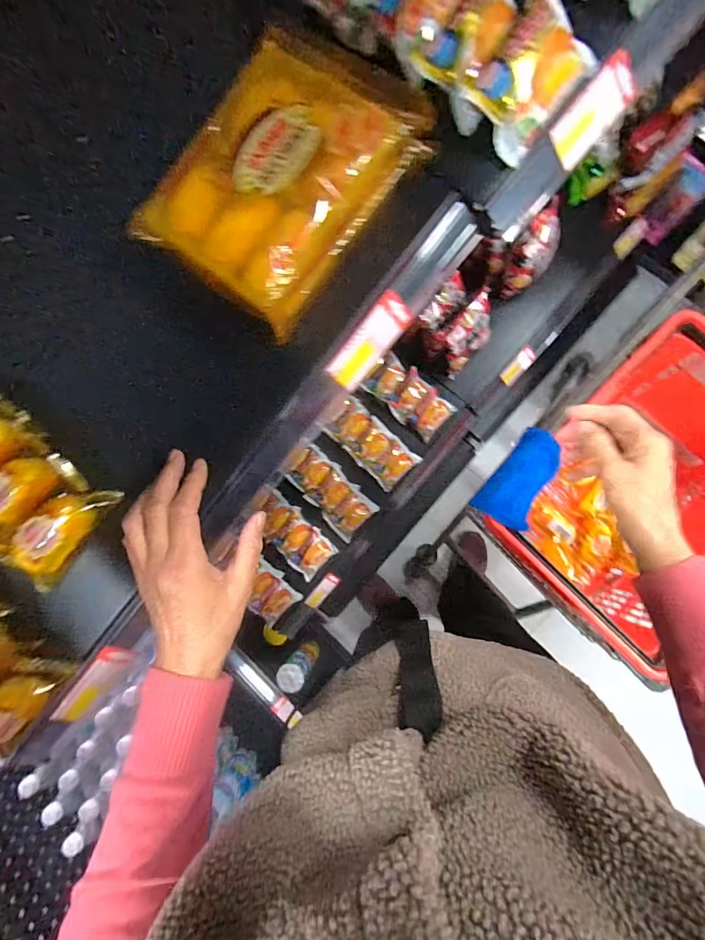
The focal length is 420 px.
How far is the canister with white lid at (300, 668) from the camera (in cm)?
111.6
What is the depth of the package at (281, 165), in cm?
34.0
